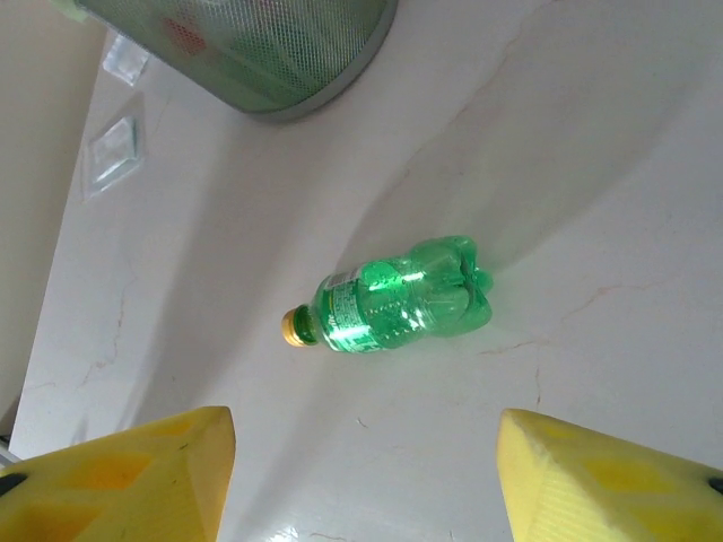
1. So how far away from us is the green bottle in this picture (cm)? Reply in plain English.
26.8 cm, roughly.
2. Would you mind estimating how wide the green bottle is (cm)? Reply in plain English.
It's about 5.7 cm across.
